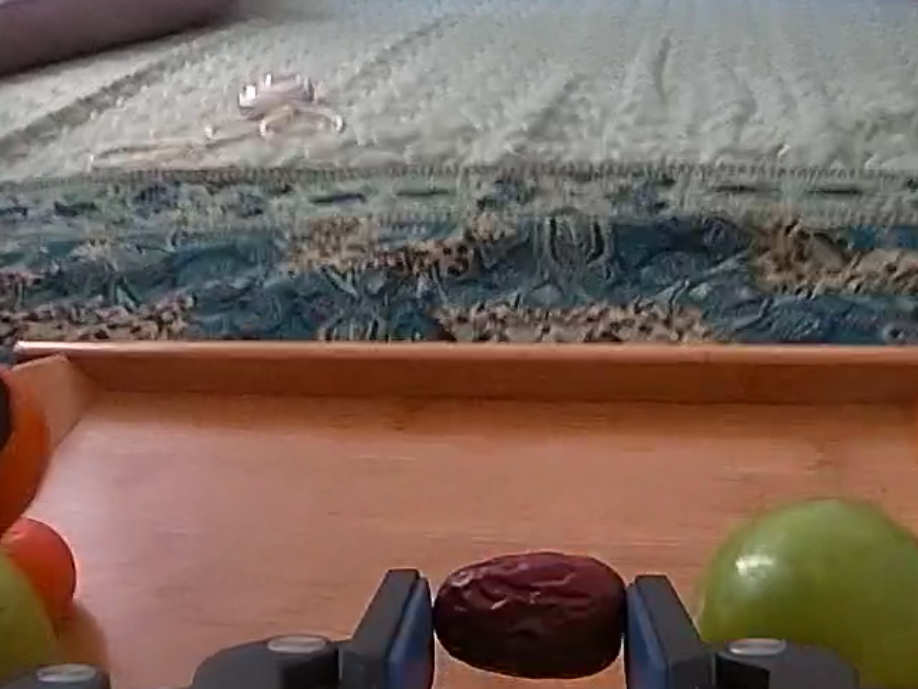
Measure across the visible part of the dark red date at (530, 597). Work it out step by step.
Real span ≈ 1.6 cm
Opposite edges: (530, 551), (530, 679)
Span in pixels = 679 - 551 = 128 px
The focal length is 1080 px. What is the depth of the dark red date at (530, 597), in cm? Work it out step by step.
Depth = focal length * real span / span in pixels = 1080 * 1.6 / 128 = 13.5 cm
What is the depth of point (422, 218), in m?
0.555
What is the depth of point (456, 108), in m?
0.795
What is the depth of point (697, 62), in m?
0.898
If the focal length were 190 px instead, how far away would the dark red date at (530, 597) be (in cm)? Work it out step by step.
Depth = focal length * real span / span in pixels = 190 * 1.6 / 128 = 2.4 cm
